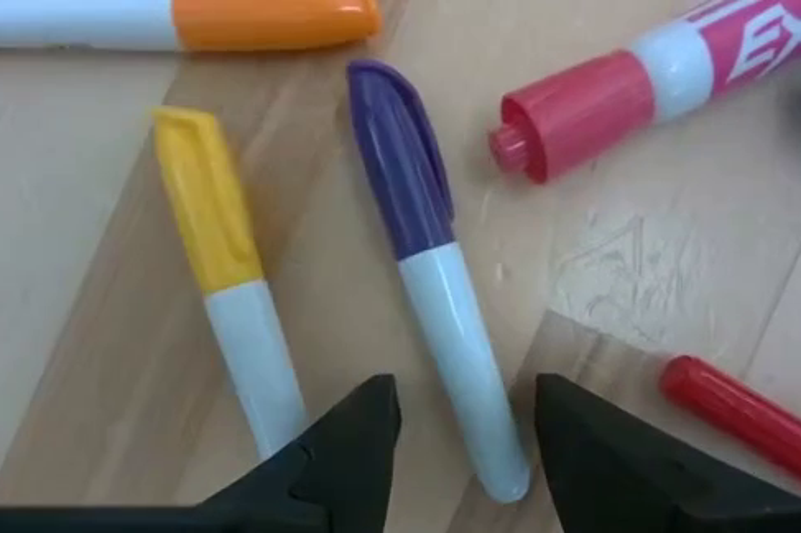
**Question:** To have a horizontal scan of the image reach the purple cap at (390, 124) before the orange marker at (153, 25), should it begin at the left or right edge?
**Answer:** right

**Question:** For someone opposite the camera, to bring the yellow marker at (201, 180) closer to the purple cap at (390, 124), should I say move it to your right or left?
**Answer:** left

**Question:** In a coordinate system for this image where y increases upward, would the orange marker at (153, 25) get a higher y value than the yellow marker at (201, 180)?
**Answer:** yes

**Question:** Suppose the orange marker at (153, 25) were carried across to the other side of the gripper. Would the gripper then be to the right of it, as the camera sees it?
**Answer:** no

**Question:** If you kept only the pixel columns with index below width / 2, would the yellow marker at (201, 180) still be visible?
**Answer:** yes

